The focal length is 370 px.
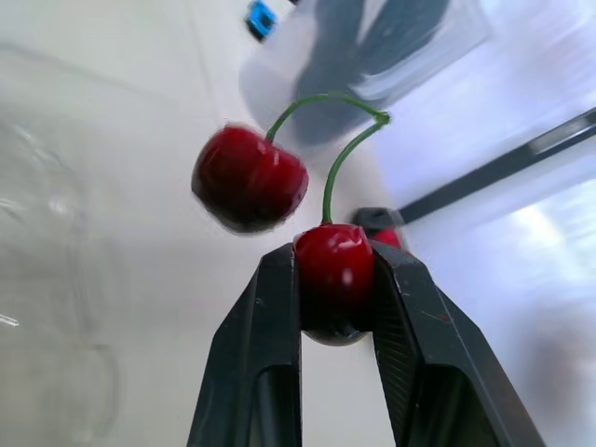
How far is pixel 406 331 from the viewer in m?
0.062

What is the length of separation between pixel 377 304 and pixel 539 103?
743 mm

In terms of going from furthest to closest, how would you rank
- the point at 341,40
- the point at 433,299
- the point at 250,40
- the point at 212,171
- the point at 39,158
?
the point at 250,40 → the point at 341,40 → the point at 39,158 → the point at 212,171 → the point at 433,299

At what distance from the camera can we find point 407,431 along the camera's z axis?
0.066 m

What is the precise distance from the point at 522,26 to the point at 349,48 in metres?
0.506

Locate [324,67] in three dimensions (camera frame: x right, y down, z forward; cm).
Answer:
(2.8, -16.9, 38.9)

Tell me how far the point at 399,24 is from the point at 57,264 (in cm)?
35.2

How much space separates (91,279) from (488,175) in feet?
2.217

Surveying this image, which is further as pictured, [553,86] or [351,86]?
[553,86]

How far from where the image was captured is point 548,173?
63.6cm

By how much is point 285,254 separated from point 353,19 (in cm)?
35.9

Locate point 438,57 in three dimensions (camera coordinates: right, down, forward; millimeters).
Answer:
(140, -168, 362)

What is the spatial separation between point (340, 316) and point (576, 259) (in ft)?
2.243

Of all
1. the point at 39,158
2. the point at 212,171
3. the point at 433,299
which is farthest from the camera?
the point at 39,158

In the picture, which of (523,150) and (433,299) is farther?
(523,150)

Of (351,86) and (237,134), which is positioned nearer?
(237,134)

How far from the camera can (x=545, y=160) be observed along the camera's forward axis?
641 millimetres

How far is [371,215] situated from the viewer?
1.547ft

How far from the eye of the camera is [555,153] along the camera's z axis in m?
0.619

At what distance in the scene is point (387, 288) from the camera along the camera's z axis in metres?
0.074

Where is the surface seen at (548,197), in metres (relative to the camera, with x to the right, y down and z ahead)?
(0.437, -0.050, 0.632)

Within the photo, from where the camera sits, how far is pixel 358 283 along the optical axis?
0.080 meters

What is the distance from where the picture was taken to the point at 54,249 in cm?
21.0
